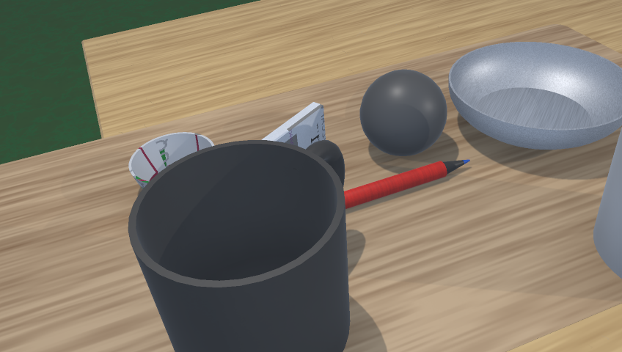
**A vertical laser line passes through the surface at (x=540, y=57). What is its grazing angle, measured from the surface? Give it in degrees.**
About 22°.

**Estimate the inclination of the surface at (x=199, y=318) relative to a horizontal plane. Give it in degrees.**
About 90°.

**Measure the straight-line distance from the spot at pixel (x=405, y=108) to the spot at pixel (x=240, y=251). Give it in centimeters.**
About 13.0 centimeters.

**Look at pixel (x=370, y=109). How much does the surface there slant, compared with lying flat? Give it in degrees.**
About 64°.

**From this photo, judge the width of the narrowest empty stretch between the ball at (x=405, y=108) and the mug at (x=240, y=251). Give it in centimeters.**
About 5.6 centimeters.

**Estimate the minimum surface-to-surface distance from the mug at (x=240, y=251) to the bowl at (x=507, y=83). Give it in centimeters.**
About 10.5 centimeters.

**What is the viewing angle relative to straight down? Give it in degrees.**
About 51°.

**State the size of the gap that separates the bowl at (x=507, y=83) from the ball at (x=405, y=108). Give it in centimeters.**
About 0.8 centimeters.

